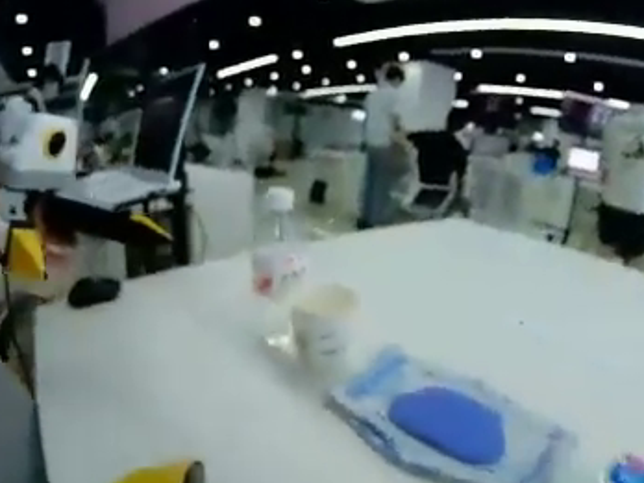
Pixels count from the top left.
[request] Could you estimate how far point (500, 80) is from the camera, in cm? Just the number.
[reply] 504.5
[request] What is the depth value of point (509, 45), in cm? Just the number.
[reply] 463.2
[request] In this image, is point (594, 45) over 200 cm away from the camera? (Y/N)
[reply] Y
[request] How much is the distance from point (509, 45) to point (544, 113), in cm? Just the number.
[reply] 114.0
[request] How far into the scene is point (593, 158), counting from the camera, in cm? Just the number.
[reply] 270.3
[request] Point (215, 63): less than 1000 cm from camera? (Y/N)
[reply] Y
